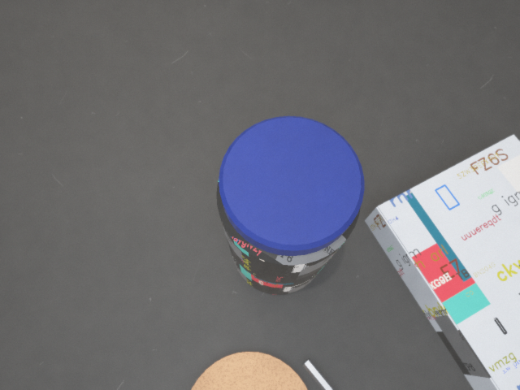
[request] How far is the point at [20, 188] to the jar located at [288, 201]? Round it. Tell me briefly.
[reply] About 27 cm, straight-line.
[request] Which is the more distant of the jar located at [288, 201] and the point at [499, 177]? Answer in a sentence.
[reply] My answer is the point at [499, 177].
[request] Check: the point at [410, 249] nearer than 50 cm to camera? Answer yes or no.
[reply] Yes.
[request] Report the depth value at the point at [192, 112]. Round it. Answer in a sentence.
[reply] It's about 36 cm away.
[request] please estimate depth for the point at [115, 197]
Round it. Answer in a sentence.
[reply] I'd say 33 cm.
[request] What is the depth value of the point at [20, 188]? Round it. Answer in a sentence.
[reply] I'd say 33 cm.
